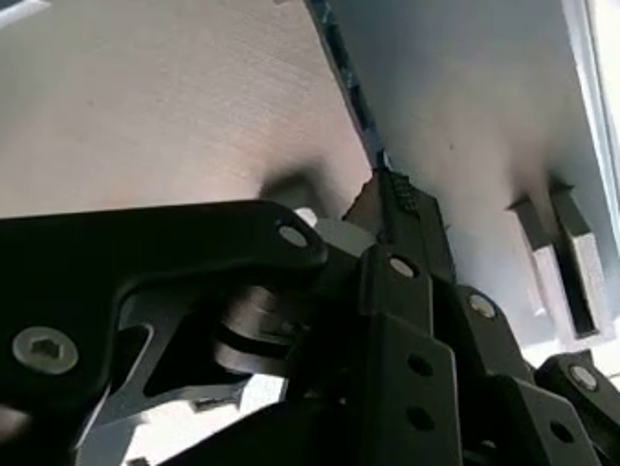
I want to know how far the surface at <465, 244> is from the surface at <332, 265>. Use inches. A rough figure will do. 3
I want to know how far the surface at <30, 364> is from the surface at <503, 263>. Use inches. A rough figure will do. 6
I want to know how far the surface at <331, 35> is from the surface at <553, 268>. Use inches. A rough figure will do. 3
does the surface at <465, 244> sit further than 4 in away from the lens Yes
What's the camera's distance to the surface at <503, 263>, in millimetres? 206
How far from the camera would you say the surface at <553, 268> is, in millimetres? 178
